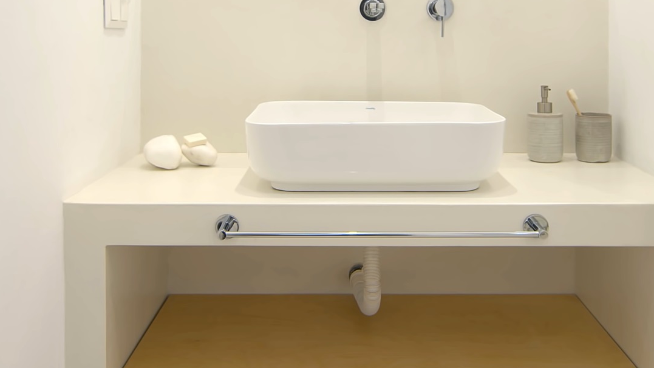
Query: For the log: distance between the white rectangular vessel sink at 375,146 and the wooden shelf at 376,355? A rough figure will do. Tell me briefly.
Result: Approximately 0.5 m.
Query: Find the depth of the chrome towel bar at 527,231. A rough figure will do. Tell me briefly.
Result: I'd say 1.4 m.
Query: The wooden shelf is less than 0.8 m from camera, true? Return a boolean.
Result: False
